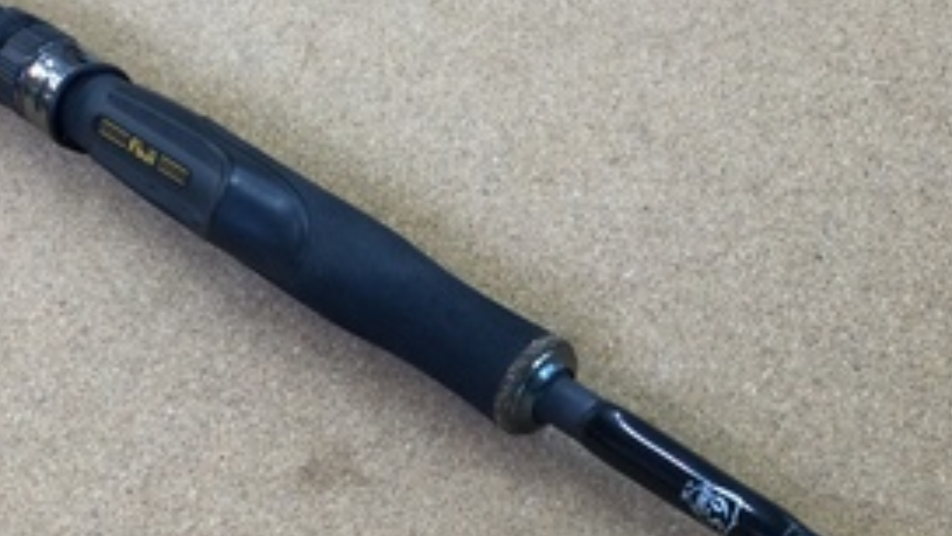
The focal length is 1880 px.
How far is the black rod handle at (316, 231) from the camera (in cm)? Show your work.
Endpoints: (69, 93), (530, 381)
True span ≈ 15.3 cm
Apparent span = √((530 − 69)² + (381 − 93)²) = 544 px
Depth = focal length × true span / apparent span = 1880 × 15.3 / 544 = 52.9 cm
